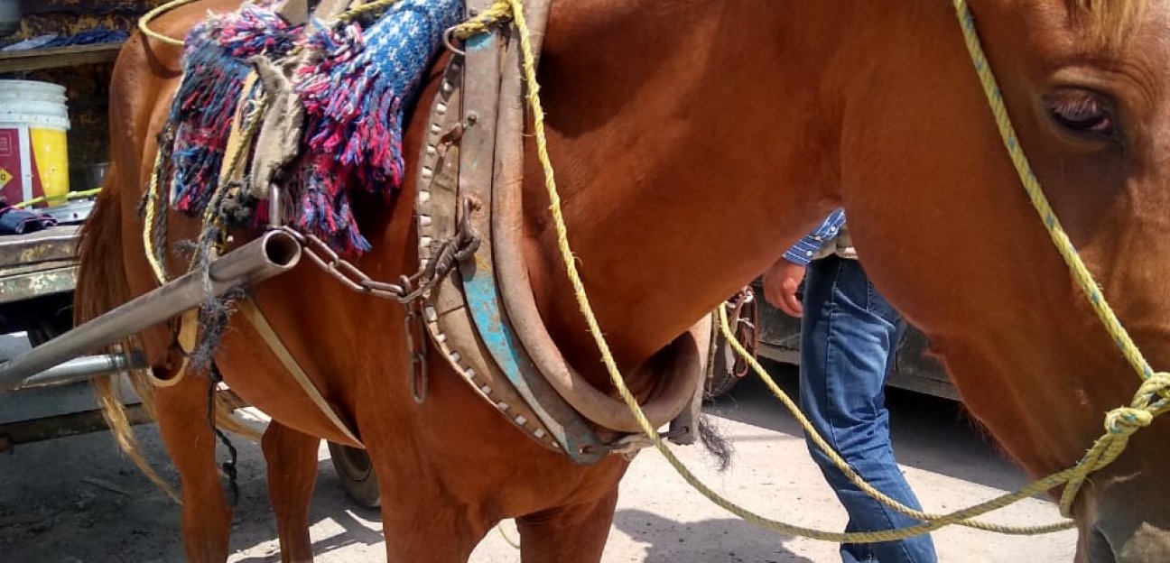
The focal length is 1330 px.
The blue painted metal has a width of 0.04 metres.
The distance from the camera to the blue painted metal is 1.87 metres.
